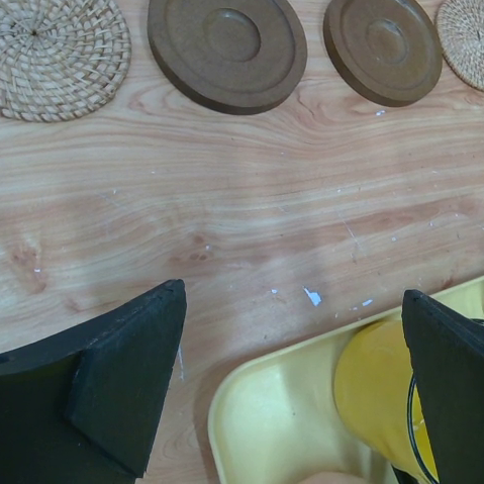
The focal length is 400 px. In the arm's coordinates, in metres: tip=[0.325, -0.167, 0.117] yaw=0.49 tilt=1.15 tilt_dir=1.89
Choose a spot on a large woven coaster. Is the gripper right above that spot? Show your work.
Large woven coaster: at (46, 60)
Going straight down, the gripper lands at: (232, 312)
Offset right in the picture ≈ -0.121 m
Offset up in the picture ≈ 0.137 m
Picture right, in the arm's axes = (cos(yaw), sin(yaw)) = (cos(0.49), sin(0.49)) = (0.882, 0.471)
Picture up, in the arm's axes = (-sin(yaw), cos(yaw)) = (-0.471, 0.882)
Move = offset right × picture right + offset up × picture up = -0.121 × (0.882, 0.471) + 0.137 × (-0.471, 0.882) = (-0.171, 0.064) m
Goal = tip + move = (0.325, -0.167) + (-0.171, 0.064) = (0.154, -0.103) m
Distance to move = √((-0.171)² + 0.064²) = 0.183 m
Lined up (within 0.02 m)? 0.183 ≥ 0.02, so no
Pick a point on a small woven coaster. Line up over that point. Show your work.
Small woven coaster: at (475, 31)
Going straight down, the gripper lands at: (232, 312)
Offset right in the picture ≈ 0.211 m
Offset up in the picture ≈ 0.270 m
Picture right, in the arm's axes = (cos(yaw), sin(yaw)) = (cos(0.49), sin(0.49)) = (0.882, 0.471)
Picture up, in the arm's axes = (-sin(yaw), cos(yaw)) = (-0.471, 0.882)
Move = offset right × picture right + offset up × picture up = 0.211 × (0.882, 0.471) + 0.270 × (-0.471, 0.882) = (0.059, 0.338) m
Goal = tip + move = (0.325, -0.167) + (0.059, 0.338) = (0.384, 0.171) m
Distance to move = √(0.059² + 0.338²) = 0.343 m
Lined up before moving (within 0.02 m)? 0.343 ≥ 0.02, so no
